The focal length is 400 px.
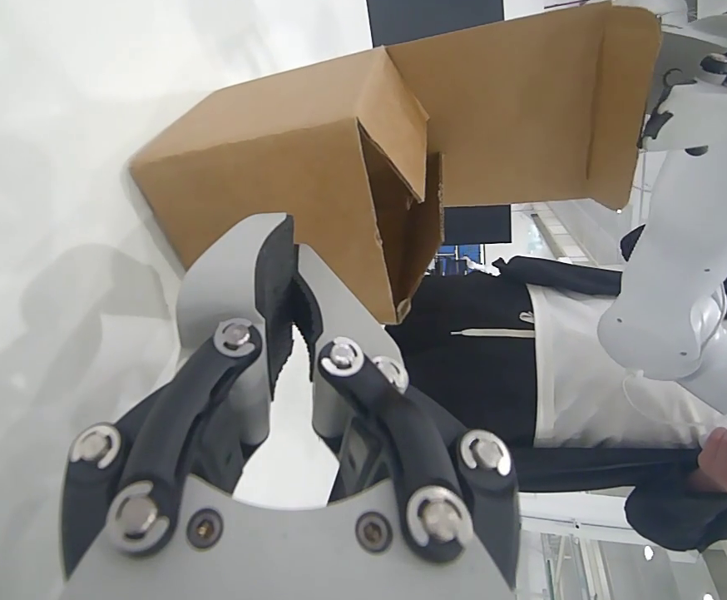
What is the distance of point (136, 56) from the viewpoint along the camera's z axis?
132 millimetres

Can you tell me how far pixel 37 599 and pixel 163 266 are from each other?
0.112m

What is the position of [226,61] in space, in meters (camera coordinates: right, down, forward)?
(-0.072, -0.129, 0.193)

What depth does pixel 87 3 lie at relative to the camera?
109mm

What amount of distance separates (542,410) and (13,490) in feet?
2.327

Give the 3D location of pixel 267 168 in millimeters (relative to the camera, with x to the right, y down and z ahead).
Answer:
(-34, -47, 137)

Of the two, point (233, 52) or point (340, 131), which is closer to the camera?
point (340, 131)

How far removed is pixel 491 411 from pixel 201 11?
0.703 m

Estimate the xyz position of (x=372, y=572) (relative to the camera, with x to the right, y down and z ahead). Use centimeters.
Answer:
(0.1, 3.9, 6.1)

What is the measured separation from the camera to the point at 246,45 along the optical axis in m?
0.209

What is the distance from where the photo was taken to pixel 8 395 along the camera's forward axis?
0.306 feet

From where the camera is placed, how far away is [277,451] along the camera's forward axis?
246mm

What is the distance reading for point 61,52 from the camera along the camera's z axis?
102 mm

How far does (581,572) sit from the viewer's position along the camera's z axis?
5.352 meters

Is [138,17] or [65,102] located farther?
[138,17]

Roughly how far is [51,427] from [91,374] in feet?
0.063

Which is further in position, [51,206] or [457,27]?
[457,27]

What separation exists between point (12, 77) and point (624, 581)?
22.519 feet

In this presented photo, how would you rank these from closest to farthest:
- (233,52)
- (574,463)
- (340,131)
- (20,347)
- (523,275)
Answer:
1. (20,347)
2. (340,131)
3. (233,52)
4. (574,463)
5. (523,275)

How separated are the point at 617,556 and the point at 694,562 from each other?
806mm

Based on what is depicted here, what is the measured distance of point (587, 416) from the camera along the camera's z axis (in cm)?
67.0

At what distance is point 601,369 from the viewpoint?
66.8 cm

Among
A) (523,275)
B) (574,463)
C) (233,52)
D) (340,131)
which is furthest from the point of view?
(523,275)
